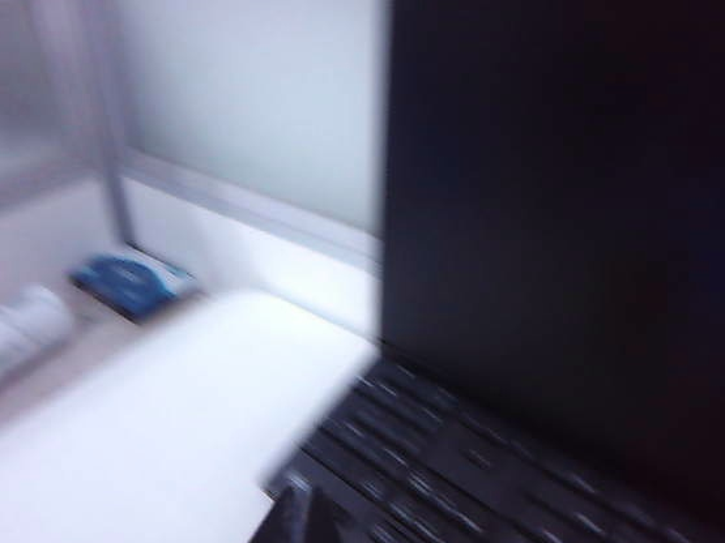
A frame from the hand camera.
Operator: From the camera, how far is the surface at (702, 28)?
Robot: Its depth is about 0.227 metres.
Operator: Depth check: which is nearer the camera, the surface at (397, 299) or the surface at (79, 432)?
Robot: The surface at (397, 299).
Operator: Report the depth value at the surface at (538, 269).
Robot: Estimated at 0.315 metres.
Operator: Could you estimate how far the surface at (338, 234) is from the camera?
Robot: Estimated at 0.529 metres.
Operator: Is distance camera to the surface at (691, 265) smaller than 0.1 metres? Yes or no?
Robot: No
